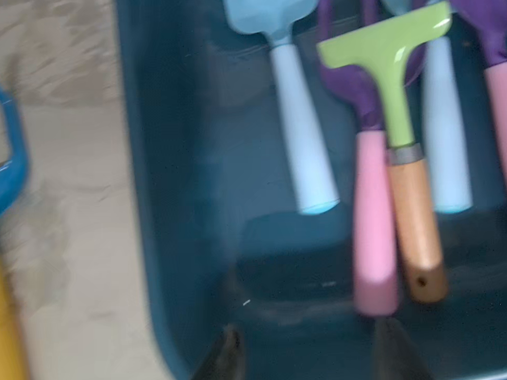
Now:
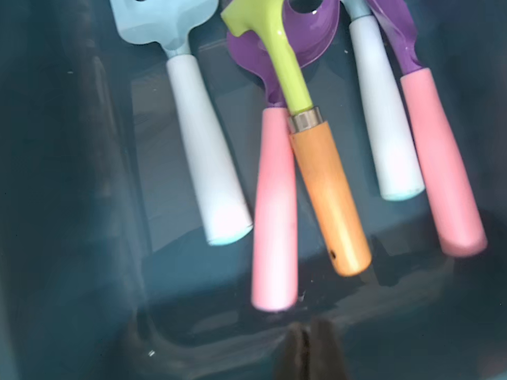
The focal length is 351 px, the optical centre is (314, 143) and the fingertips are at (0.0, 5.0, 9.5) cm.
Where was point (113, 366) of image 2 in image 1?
[216, 305]
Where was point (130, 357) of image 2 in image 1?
[229, 300]
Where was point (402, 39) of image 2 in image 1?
[490, 32]
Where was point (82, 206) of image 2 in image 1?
[194, 169]
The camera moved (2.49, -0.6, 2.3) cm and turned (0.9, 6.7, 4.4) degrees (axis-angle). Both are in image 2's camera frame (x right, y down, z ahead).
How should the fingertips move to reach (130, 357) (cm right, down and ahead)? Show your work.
Same point in image 1: (229, 300)
Lens distortion: small
Corrected for the turn = (229, 300) rotated by (-0.9, -6.7, -4.4) degrees = (197, 320)
Parallax in x = 197 - 130 = 67 px
Pixels from centre = 197 - 314 = -117 px
Depth = (focal length * move right - pixels from centre * move ahead) / parallax = (351 * 2.49 - (-117) * 2.3) / 67 = (873.99 - (-269.1)) / 67 = 1143.09 / 67 = 17.1 cm
Right of the camera: about -9.0 cm
Down from the camera: about 9.9 cm
From the fingertips = (right, down, depth) - fingertips = (-9.0, 9.9, 17.1) - (0.0, 5.0, 9.5) = (-9.0, 4.9, 7.6) cm
Would closing now pinch that exact spot? no
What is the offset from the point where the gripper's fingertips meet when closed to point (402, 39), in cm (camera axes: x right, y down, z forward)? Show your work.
Same point in image 1: (490, 32)
Lens distortion: small, but non-square pixels can throw off triangulation
Depth by eye: about 20.8 cm
Right of the camera: about 5.2 cm
Down from the camera: about -5.8 cm
From the fingertips = (right, down, depth) - fingertips = (5.2, -5.8, 20.8) - (0.0, 5.0, 9.5) = (5.2, -10.8, 11.3) cm
Would closing now pinch that exact spot? no
